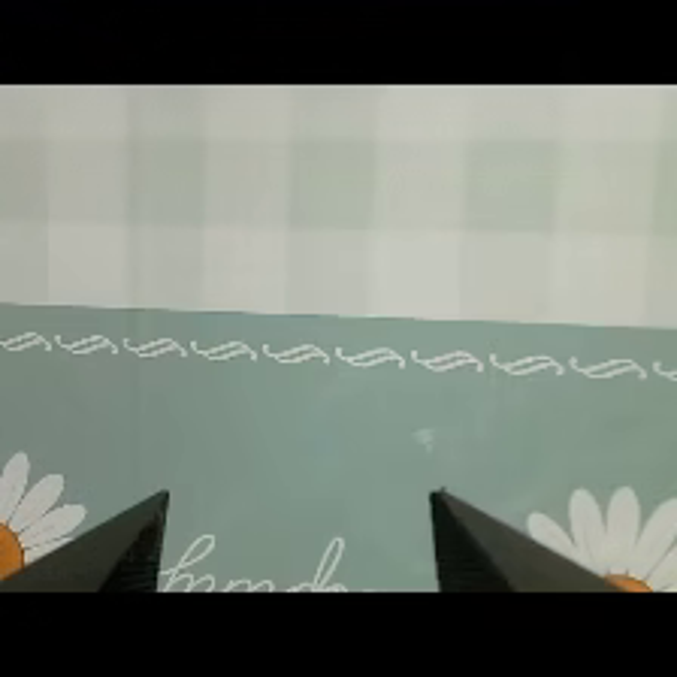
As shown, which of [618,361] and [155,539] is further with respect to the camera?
[618,361]

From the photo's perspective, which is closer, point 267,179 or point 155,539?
point 155,539

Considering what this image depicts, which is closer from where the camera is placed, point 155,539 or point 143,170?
point 155,539

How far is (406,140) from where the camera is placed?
0.314 metres

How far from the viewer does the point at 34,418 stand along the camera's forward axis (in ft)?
1.159

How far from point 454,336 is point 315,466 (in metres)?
0.090

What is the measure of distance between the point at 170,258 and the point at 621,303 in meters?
0.208

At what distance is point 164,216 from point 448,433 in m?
0.170

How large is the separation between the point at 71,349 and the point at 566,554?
256 mm

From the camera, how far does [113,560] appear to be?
0.149 m

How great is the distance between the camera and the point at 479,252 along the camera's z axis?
1.030 ft

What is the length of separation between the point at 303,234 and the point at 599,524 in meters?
0.189

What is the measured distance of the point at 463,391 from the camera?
1.049 ft

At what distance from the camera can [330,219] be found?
0.323m

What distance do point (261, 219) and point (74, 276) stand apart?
0.098 meters

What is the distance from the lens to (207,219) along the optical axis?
0.332m

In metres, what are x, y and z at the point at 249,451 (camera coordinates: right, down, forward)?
(-0.022, 0.036, 0.338)

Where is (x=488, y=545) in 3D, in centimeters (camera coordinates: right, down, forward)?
(4.4, 3.8, 15.7)

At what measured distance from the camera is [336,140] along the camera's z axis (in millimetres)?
318

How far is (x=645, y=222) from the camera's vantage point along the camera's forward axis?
30.2 cm

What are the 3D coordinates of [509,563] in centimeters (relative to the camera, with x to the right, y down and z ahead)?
(4.5, 3.9, 14.6)
